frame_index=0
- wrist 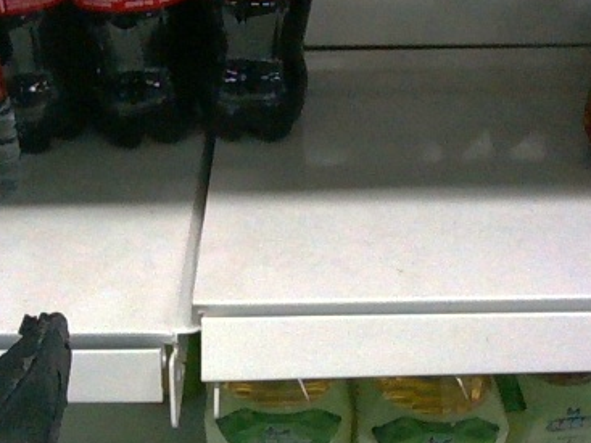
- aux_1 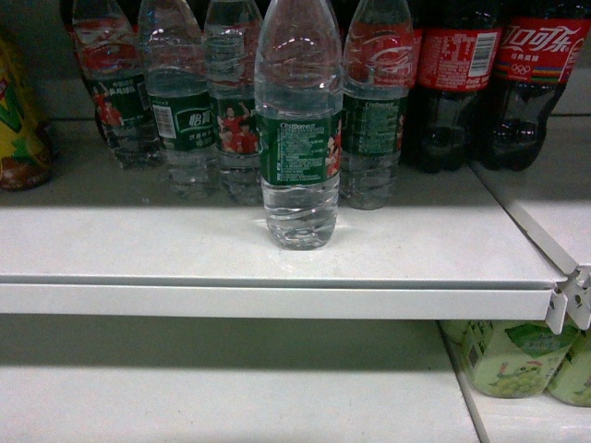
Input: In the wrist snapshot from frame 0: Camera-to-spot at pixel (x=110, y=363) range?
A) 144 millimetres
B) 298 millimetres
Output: B)
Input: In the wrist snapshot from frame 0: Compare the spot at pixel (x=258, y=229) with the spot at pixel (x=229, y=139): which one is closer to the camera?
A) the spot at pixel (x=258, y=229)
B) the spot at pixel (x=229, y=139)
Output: A)
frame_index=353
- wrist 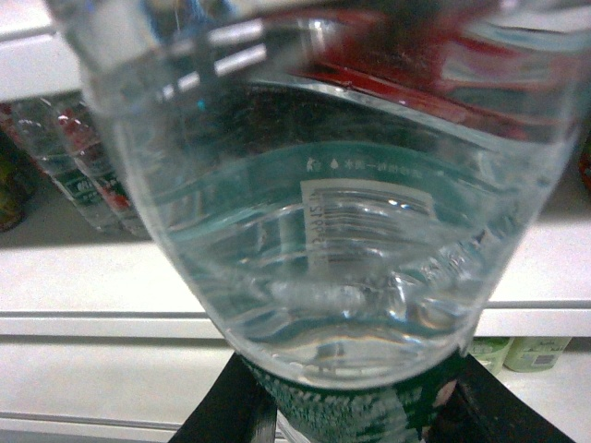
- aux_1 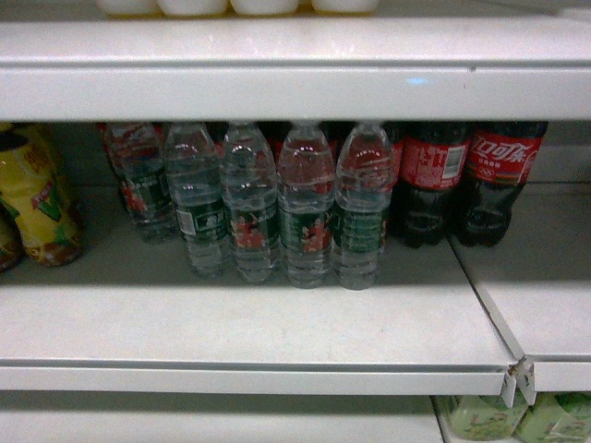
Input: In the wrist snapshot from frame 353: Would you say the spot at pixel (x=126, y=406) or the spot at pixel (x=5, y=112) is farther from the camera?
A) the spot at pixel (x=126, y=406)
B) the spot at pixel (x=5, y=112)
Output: A)
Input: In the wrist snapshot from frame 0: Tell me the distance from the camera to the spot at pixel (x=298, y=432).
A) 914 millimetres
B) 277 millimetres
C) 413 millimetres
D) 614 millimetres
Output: C)
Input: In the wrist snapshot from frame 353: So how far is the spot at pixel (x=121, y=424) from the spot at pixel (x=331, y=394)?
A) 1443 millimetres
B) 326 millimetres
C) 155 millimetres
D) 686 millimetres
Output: D)
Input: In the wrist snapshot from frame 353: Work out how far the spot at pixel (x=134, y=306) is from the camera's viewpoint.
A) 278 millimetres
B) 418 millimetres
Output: B)
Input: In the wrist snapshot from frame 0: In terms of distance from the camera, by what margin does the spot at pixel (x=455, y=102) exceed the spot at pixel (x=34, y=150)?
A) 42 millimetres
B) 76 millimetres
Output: B)
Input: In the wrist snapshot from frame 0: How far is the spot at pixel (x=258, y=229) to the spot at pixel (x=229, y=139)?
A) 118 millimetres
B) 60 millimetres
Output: A)
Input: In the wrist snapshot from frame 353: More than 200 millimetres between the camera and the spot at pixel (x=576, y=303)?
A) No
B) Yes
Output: B)
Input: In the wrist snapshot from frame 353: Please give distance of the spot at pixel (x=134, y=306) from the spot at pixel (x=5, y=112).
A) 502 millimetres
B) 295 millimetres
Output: B)
